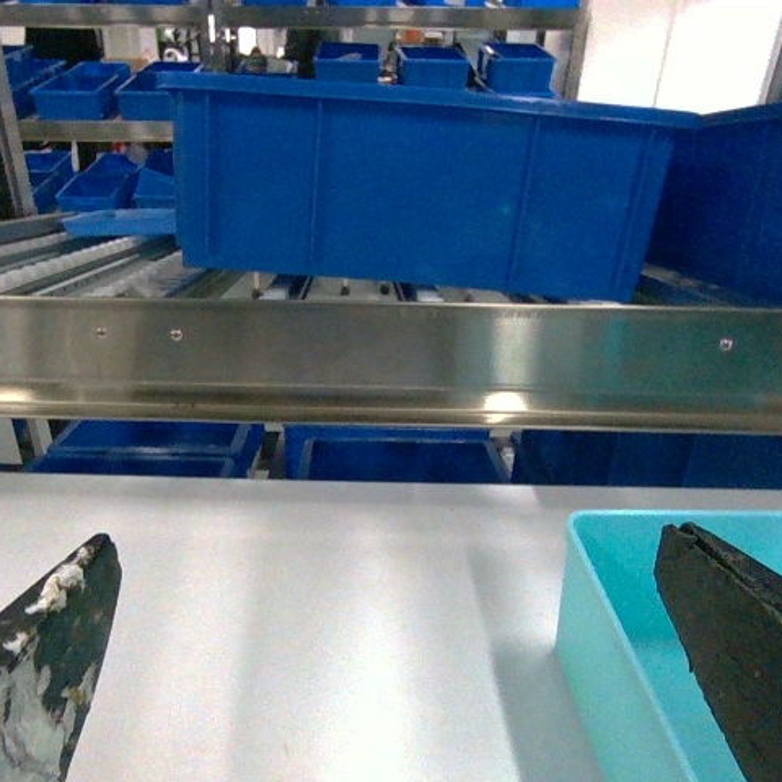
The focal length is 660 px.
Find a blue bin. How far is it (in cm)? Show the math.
Position in the image: (536, 196)
Edge pixels: (177, 165), (656, 206)
Size in pixels = sqrt((656 - 177)^2 + (206 - 165)^2) = 481 px
Physical size: about 44.3 cm
Distance from the camera = focal length * physical size / size in pixels = 660 * 44.3 / 481 = 60.8 cm
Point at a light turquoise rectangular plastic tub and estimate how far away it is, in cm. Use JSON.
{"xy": [647, 720], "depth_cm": 27.9}
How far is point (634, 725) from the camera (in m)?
0.30
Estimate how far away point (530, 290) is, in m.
0.65
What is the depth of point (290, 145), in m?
0.60
